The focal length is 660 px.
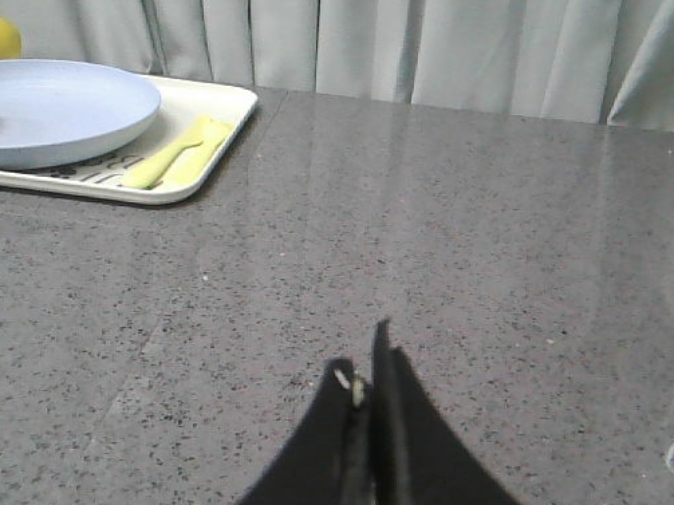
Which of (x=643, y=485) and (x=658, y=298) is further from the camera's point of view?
(x=658, y=298)

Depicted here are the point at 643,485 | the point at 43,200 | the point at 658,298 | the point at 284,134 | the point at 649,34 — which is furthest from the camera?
the point at 649,34

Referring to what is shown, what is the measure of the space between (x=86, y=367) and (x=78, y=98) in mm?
408

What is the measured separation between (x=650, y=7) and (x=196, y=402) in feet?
2.083

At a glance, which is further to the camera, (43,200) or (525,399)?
(43,200)

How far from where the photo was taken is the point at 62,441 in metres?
0.300

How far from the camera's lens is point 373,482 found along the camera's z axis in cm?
10.4

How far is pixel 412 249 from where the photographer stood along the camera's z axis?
0.468m

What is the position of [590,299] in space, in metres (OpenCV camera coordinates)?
(0.167, 0.031, 0.433)

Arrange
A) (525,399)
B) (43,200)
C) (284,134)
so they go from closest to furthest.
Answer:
(525,399), (43,200), (284,134)

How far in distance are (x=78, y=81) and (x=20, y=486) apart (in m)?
0.503

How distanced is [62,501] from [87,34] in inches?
25.15

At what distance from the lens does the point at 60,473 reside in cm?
28.6

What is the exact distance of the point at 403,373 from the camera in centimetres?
10.5

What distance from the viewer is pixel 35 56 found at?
784mm

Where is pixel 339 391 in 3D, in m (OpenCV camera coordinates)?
(0.000, 0.021, 0.099)

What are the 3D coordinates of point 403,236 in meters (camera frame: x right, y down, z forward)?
(0.049, -0.012, 0.483)

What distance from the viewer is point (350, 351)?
1.204 feet

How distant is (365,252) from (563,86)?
1.305 feet

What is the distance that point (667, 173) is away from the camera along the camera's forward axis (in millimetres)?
634

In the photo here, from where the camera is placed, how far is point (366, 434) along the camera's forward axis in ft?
0.305

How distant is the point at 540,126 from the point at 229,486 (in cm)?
56.8

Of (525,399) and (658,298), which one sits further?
(658,298)
